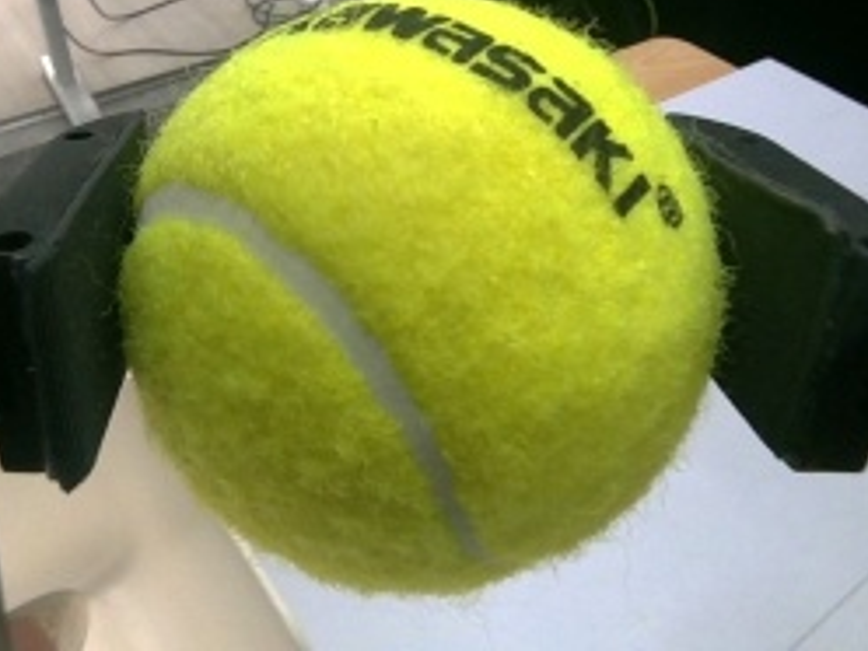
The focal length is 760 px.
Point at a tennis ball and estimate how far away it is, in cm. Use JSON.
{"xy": [421, 292], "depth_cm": 5.6}
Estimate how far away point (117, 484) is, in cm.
29.4
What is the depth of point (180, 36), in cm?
204.7
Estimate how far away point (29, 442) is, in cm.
7.9
